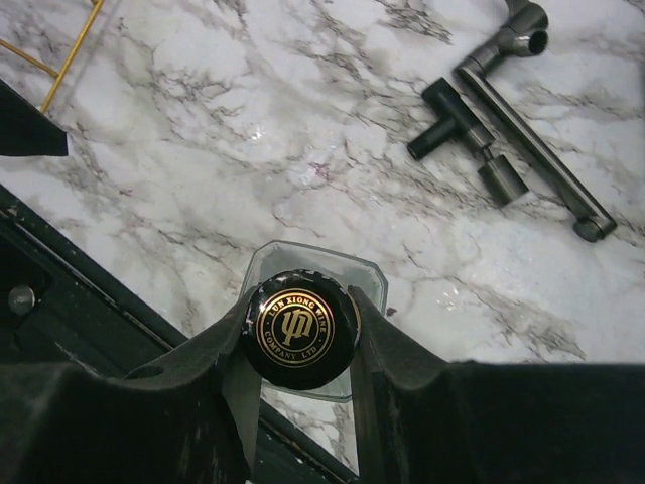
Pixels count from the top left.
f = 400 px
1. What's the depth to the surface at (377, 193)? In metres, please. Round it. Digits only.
0.37
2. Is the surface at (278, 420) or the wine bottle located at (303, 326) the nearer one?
wine bottle located at (303, 326)
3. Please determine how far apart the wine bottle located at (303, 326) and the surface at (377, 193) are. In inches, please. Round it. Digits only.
11
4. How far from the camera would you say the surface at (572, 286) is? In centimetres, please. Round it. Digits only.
34
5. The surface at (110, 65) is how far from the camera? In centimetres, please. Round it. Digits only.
41
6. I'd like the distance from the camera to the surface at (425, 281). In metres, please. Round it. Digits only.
0.36
